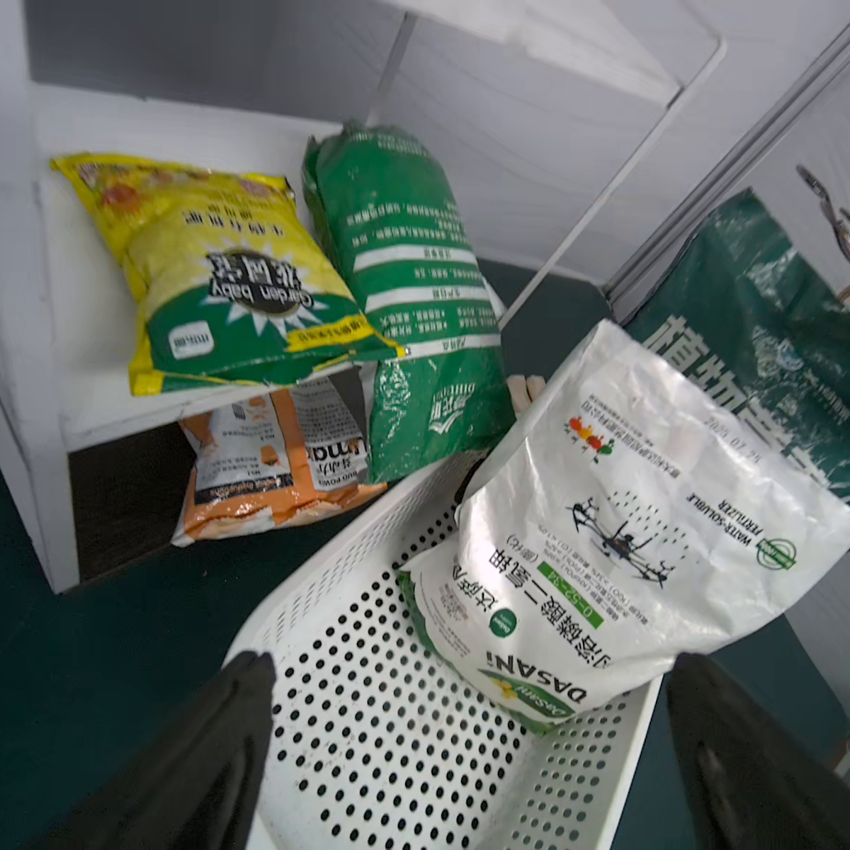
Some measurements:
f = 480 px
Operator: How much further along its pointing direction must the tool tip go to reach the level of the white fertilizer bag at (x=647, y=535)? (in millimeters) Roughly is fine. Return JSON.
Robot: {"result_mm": 157}
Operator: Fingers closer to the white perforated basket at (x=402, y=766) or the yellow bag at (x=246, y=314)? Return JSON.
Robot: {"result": "yellow bag"}
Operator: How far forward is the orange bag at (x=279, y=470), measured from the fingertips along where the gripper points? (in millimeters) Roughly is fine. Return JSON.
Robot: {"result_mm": 200}
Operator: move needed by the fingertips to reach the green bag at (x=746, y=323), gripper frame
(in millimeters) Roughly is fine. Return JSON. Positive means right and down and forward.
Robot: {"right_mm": 167, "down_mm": -2, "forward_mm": 219}
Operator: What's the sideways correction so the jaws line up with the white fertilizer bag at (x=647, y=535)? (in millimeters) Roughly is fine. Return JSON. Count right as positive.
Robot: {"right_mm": 103}
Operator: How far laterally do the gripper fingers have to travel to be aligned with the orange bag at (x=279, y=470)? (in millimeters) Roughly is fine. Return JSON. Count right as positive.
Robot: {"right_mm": -126}
